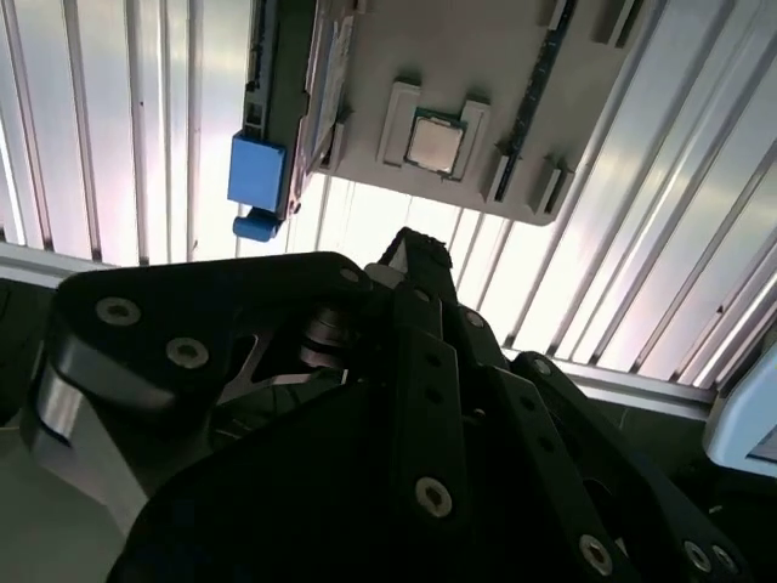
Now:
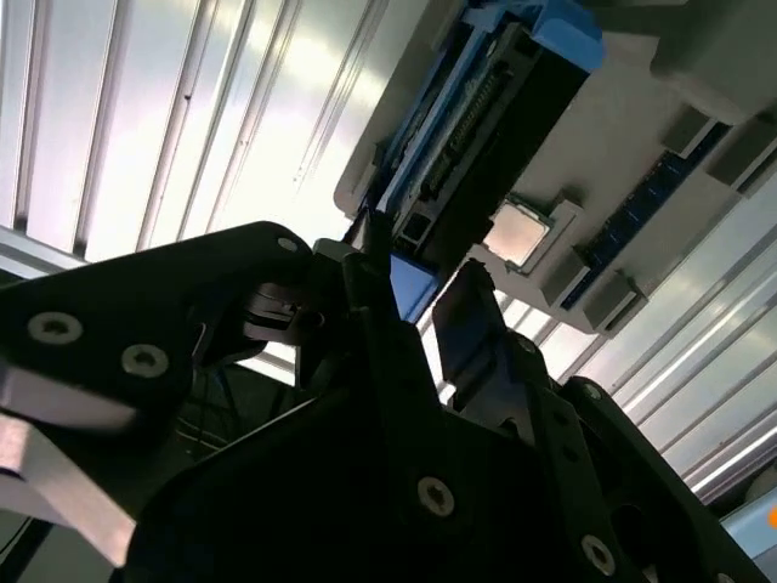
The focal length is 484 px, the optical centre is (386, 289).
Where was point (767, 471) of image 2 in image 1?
[774, 328]
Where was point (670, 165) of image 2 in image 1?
[550, 41]
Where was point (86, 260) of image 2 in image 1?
[107, 263]
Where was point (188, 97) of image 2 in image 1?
[142, 103]
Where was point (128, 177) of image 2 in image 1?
[115, 184]
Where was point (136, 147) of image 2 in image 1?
[115, 156]
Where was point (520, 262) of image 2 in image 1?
[449, 170]
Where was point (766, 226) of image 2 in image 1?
[676, 77]
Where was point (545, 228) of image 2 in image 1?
[459, 132]
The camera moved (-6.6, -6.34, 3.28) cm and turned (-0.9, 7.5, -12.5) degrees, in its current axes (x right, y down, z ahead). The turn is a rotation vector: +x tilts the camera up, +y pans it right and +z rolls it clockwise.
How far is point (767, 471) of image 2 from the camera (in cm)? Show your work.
Same point in image 1: (774, 328)
Lens distortion: small
With the camera's turn undone = (774, 328) rotated by (0.9, -7.5, 12.5) degrees = (664, 387)
Parallax in x = 664 - 767 = -103 px
Pixels from centre = 664 - 386 = 278 px
Depth = (focal length * move right - pixels from centre * move ahead) / parallax = (484 * (-6.6) - 278 * 3.28) / (-103) = (-3194.4 - 911.84) / (-103) = -4106.24 / (-103) = 39.9 cm
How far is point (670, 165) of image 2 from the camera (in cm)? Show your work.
Same point in image 1: (550, 41)
Lens distortion: small
With the camera's turn undone = (550, 41) rotated by (0.9, -7.5, 12.5) degrees = (532, 75)
Parallax in x = 532 - 670 = -138 px
Pixels from centre = 532 - 386 = 146 px
Depth = (focal length * move right - pixels from centre * move ahead) / parallax = (484 * (-6.6) - 146 * 3.28) / (-138) = (-3194.4 - 478.88) / (-138) = -3673.28 / (-138) = 26.6 cm
